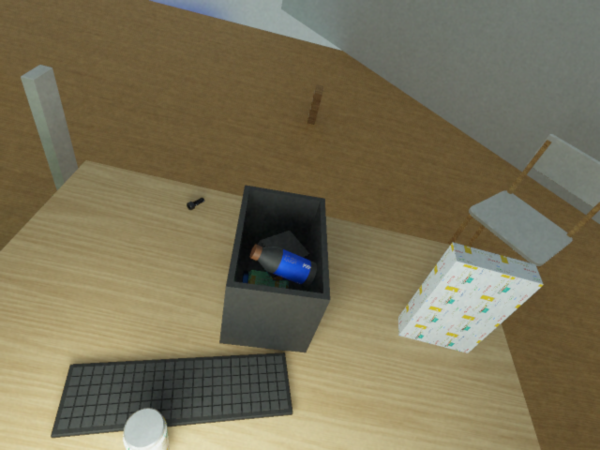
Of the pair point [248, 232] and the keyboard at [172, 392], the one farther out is point [248, 232].
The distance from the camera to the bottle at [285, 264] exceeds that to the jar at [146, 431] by 18.8cm.
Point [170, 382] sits 75.1cm from the camera.
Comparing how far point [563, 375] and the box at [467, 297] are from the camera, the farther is point [563, 375].
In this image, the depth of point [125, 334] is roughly 81.7cm.
